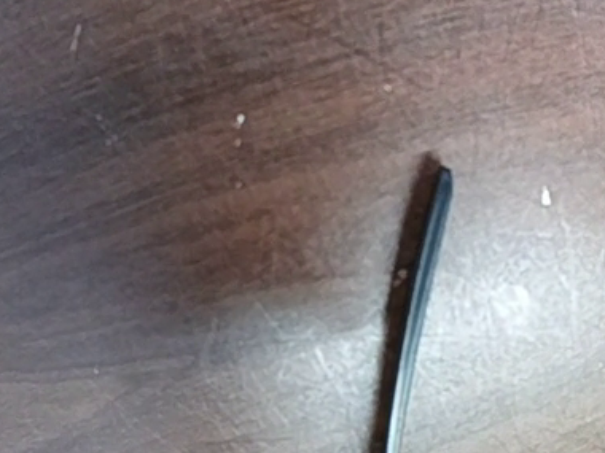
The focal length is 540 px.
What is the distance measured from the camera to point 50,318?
120 mm

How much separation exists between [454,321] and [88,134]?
95 millimetres

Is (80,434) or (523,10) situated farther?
(80,434)

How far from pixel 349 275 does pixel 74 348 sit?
7.0 centimetres

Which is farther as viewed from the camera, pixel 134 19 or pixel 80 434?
pixel 80 434

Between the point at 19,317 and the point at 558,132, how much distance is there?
0.448 feet

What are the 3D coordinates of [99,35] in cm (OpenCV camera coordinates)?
(-4.2, -4.0, 10.2)

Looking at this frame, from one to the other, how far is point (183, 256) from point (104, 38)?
51 millimetres

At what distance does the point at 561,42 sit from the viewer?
106 millimetres

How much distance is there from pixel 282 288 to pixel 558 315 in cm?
7.1

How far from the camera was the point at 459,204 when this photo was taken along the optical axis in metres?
0.116

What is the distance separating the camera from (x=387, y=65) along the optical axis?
0.107 meters

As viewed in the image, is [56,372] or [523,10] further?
[56,372]

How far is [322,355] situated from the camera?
126 millimetres

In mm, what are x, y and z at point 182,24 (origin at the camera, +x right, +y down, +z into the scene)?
(-24, -41, 102)

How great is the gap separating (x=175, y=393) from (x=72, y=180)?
0.058 meters

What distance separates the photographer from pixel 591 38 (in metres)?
0.106

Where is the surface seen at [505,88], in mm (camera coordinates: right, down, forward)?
(44, -30, 109)

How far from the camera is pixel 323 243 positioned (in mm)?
118

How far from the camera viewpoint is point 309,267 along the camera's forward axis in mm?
119

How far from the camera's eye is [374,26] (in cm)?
10.4
